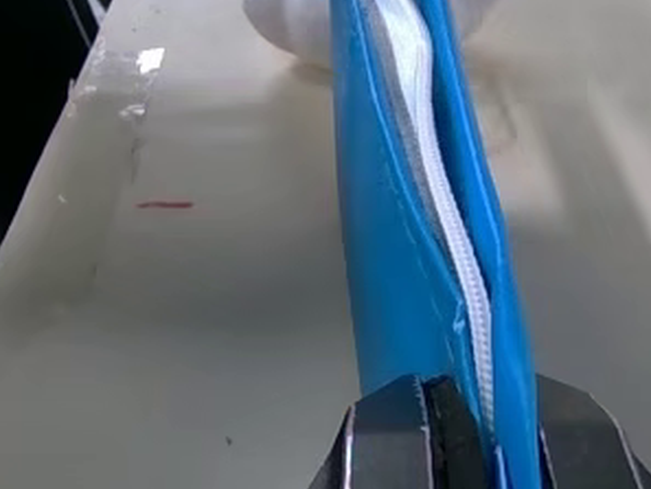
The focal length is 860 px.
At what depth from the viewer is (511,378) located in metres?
0.076

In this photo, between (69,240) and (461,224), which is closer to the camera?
(461,224)

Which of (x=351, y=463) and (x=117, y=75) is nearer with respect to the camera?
(x=351, y=463)

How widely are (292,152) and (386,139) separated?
0.498 feet

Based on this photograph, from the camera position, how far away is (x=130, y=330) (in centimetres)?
20.8

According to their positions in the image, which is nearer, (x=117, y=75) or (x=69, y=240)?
(x=69, y=240)

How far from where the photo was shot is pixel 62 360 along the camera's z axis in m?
0.201

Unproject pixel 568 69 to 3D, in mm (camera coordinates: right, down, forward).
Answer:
(82, -59, 292)

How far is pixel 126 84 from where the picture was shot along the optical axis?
0.311m

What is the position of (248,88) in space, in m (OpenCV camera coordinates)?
(-0.026, -0.052, 0.302)

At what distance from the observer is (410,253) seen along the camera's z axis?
10.4 cm

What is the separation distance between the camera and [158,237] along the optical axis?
0.237 meters

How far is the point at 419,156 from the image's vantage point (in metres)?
0.107

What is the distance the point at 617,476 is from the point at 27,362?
0.537 feet

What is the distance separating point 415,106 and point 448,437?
54 mm

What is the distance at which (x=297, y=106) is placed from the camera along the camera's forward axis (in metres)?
0.288

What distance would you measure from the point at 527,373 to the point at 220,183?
0.188m

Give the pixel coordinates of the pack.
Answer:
(410, 259)
